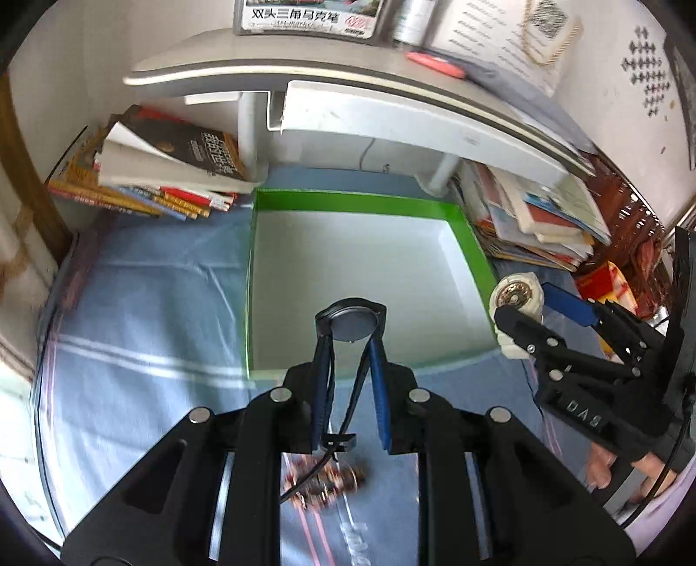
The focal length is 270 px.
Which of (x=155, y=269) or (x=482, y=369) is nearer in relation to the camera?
(x=155, y=269)

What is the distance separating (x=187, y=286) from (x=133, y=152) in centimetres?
17.3

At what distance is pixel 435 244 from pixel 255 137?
0.315 metres

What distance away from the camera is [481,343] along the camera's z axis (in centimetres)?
30.6

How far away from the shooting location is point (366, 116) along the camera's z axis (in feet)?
0.422

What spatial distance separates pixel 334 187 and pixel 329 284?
203mm

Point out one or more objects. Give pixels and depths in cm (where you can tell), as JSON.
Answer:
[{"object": "green box", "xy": [471, 242], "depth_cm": 32.6}, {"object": "white watch", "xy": [517, 296], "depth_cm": 16.2}, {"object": "beaded bracelet", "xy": [324, 483]}, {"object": "black watch", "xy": [352, 322], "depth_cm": 13.5}]

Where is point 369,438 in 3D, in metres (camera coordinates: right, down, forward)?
(0.022, 0.163, 0.236)

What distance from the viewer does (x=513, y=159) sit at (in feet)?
0.532

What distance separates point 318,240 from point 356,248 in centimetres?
5.1

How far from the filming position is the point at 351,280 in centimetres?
32.9

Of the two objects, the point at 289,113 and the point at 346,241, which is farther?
the point at 346,241

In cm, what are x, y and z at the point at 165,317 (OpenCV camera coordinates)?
(-20.4, 4.5, 24.8)

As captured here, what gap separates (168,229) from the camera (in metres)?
0.302

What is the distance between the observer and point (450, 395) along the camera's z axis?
0.907ft

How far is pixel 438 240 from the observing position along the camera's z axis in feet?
1.317

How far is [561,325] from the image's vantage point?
367mm

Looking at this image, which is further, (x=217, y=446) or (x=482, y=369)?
(x=482, y=369)
